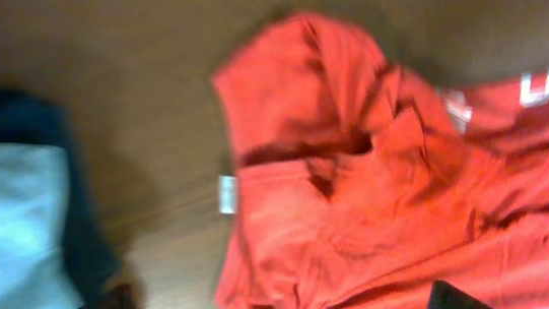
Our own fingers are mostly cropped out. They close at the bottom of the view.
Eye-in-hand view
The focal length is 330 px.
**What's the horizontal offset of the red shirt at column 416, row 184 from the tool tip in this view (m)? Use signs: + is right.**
+0.108

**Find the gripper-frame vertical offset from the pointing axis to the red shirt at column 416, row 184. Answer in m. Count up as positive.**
-0.048

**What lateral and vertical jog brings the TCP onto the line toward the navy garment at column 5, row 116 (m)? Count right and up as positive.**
-0.201, +0.012

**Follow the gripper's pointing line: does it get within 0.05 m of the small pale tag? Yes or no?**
no

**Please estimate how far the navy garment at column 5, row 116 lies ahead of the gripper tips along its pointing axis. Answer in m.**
0.161

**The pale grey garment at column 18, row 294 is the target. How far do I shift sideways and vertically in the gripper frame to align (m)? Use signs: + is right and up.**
-0.173, -0.086

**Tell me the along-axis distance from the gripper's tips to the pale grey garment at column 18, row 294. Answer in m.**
0.088

